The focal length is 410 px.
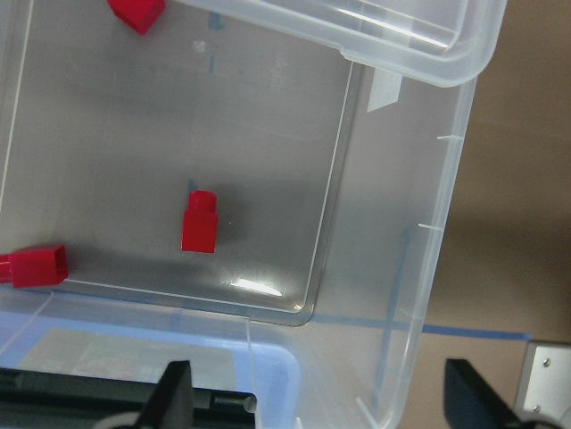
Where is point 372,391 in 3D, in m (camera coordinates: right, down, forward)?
(0.061, 0.131, 0.305)

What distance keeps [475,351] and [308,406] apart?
0.929 feet

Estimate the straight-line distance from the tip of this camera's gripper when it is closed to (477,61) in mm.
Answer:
210

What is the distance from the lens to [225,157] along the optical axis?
415mm

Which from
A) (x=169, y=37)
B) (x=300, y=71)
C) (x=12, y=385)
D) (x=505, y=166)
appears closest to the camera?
(x=12, y=385)

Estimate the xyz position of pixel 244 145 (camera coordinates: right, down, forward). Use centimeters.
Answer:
(-4.5, -7.0, 41.8)

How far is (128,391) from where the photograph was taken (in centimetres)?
25.7

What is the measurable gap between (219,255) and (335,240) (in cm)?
12.4

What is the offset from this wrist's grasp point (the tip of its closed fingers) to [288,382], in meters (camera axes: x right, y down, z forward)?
(-0.012, 0.077, 0.173)

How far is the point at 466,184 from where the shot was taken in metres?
0.47

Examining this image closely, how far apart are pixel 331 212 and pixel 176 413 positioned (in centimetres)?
33.3

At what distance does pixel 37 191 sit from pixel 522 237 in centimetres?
52.5

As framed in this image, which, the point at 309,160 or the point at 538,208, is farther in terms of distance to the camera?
the point at 538,208

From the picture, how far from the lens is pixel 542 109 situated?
1.566 ft

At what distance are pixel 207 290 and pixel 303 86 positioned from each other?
9.14 inches

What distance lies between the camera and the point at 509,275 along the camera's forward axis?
49.1cm

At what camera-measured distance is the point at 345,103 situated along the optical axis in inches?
17.09

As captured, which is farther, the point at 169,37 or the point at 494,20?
the point at 169,37

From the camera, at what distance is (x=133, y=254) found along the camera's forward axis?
0.41 m

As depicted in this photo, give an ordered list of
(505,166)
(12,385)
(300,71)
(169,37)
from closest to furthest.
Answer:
(12,385) → (169,37) → (300,71) → (505,166)

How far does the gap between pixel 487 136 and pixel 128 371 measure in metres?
0.43

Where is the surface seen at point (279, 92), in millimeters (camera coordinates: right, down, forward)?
(-10, -123, 419)

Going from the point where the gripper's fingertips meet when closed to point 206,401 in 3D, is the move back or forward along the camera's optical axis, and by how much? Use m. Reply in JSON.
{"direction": "forward", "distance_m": 0.104}

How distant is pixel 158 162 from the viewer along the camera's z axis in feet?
1.32

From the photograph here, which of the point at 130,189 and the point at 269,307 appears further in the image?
the point at 269,307

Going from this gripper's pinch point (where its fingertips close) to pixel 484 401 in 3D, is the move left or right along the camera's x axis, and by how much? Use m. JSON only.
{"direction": "right", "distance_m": 0.043}

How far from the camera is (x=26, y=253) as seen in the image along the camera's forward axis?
0.36 metres
